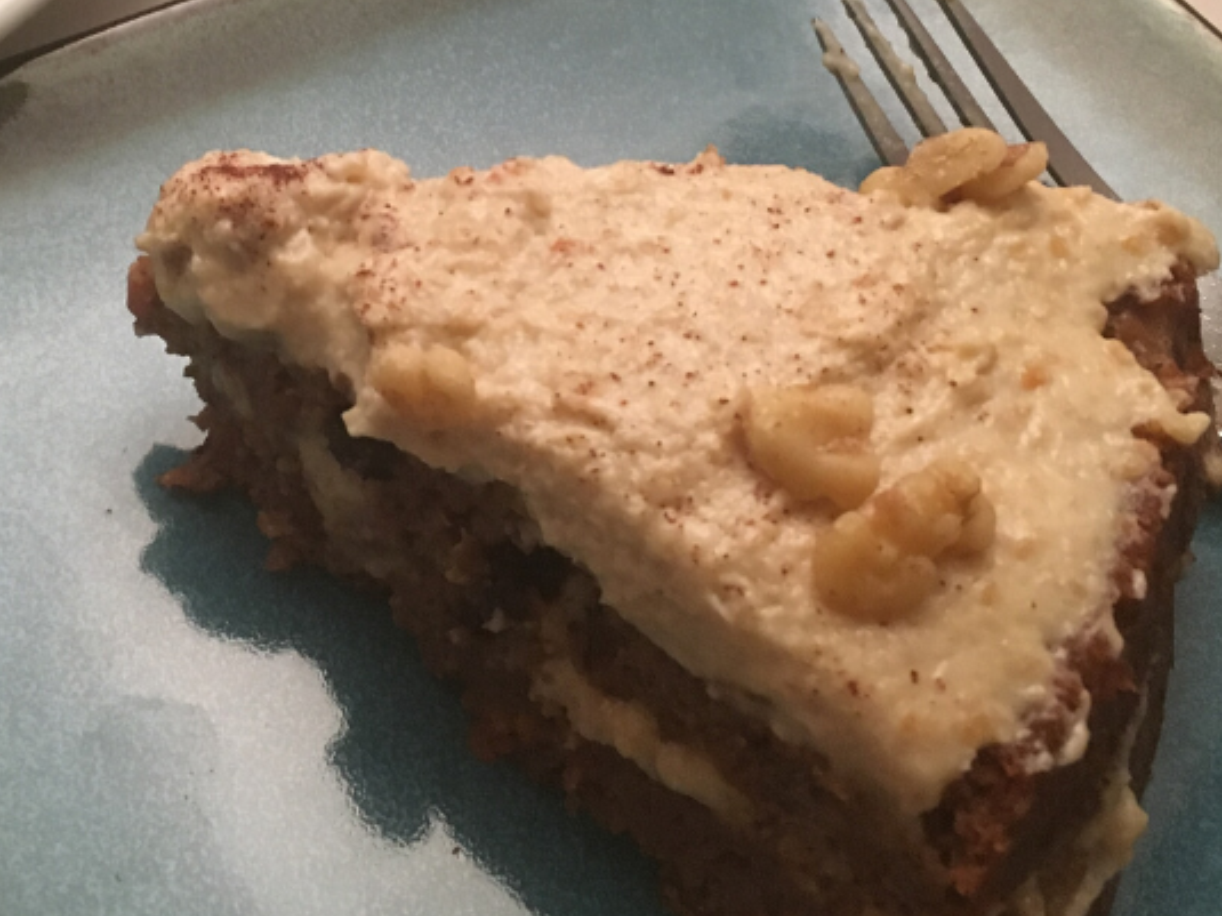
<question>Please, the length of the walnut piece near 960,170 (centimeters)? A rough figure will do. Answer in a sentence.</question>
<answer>The real-world length of the walnut piece near 960,170 comes to approximately 2 centimeters.</answer>
